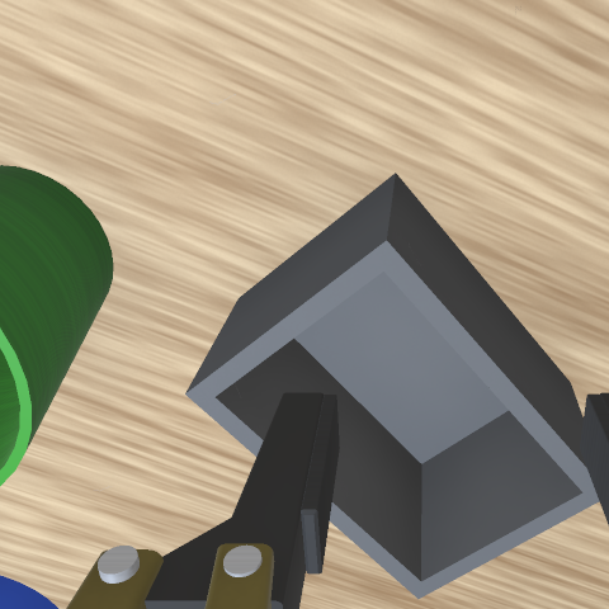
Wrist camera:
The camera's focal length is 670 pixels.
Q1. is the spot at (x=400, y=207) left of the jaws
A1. Yes.

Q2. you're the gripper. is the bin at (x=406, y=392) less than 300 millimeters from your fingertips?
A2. Yes.

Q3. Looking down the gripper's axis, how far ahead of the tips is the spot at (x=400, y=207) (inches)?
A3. 3.7

